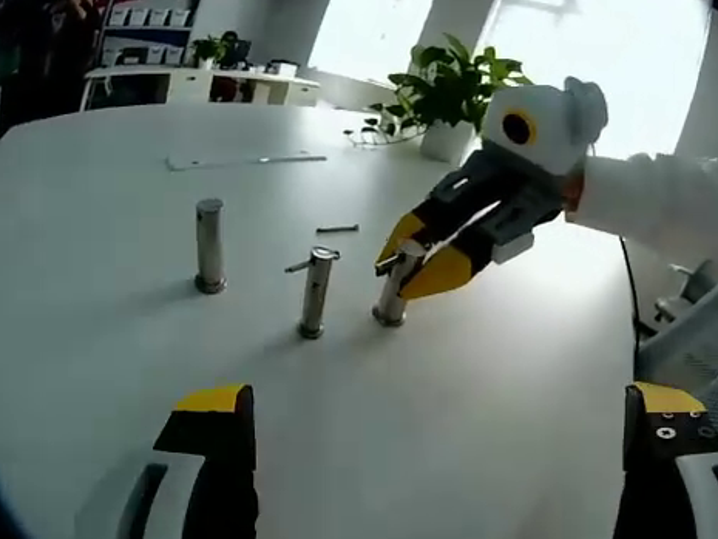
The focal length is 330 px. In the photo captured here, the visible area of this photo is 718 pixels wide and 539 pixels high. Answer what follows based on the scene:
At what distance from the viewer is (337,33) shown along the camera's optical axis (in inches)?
129.70

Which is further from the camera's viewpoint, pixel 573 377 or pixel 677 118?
pixel 677 118

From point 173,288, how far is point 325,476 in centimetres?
16.8

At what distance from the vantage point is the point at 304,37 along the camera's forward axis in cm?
366.5

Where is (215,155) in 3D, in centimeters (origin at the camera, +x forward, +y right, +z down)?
(47.3, -24.1, -17.5)

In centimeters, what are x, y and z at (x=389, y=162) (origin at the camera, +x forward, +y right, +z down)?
(66.4, 6.0, -22.4)

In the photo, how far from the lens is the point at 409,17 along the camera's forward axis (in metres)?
2.574

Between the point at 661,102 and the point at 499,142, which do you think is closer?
the point at 499,142

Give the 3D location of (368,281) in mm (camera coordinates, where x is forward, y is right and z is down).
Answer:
(286, 8, 11)

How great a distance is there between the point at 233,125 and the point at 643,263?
2.489 metres

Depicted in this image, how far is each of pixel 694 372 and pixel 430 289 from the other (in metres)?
0.286

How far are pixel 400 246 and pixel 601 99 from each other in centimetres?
17.1

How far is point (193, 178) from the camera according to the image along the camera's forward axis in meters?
0.384

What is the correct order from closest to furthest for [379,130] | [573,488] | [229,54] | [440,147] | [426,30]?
[573,488] < [379,130] < [440,147] < [426,30] < [229,54]

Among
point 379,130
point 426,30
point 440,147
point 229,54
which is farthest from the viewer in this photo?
point 229,54

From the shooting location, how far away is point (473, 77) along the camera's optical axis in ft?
2.369

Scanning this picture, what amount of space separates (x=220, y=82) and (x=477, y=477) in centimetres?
409.7

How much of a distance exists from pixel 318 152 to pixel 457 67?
1.579 ft

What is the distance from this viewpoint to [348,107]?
3334 millimetres

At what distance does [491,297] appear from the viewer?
307 mm

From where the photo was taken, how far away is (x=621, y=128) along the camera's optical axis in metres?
1.575

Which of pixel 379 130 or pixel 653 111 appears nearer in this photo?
pixel 379 130

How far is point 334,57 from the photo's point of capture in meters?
3.401
